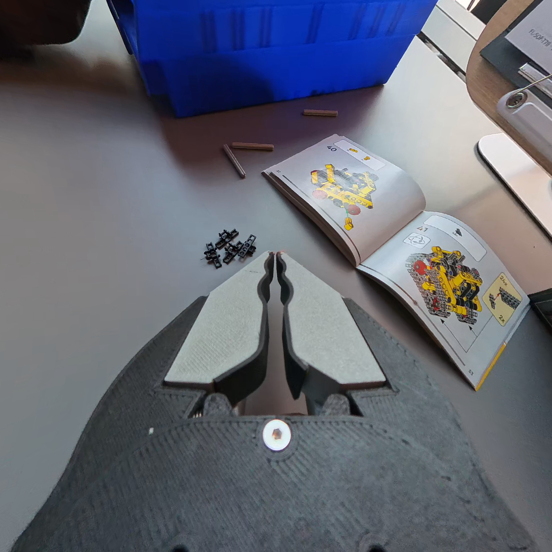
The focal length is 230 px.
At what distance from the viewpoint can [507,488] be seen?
14.2 cm

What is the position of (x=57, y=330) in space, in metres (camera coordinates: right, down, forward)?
(-0.135, 0.033, 0.143)

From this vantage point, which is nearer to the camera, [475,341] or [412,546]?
[412,546]

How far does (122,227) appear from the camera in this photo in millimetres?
175

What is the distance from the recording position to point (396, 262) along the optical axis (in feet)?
0.59

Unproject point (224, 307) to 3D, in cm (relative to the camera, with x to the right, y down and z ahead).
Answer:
(-2.0, 1.2, 9.1)

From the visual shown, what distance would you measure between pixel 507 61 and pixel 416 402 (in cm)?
28.8

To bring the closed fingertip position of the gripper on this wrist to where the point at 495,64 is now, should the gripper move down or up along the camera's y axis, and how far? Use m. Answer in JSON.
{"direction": "up", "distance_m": 0.162}

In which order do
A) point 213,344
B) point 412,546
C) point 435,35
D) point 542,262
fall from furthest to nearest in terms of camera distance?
point 435,35 > point 542,262 > point 213,344 > point 412,546

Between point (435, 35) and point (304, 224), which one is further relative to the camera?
point (435, 35)

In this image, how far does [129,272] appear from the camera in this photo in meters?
0.16

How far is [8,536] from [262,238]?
0.674 feet

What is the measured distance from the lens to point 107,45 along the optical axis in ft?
0.83

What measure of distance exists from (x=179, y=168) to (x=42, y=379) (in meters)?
0.18

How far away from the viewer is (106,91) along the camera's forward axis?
0.23m

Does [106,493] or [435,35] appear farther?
[435,35]

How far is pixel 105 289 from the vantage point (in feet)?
0.51

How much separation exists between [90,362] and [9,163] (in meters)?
0.18

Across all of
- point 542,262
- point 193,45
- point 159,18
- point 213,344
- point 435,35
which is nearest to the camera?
point 213,344

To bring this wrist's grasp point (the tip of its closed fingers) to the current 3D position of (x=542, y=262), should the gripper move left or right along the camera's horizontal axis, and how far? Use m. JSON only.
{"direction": "right", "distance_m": 0.250}

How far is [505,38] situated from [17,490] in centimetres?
44.0

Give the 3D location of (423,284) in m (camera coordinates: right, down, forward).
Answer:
(0.110, 0.007, 0.173)

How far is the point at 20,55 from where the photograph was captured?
22.9cm

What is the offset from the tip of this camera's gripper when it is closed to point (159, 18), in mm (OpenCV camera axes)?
(-78, -158, 2)

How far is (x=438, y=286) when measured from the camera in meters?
0.17

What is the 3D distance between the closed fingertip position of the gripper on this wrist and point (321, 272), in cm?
4.8

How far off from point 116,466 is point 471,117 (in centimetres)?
44.6
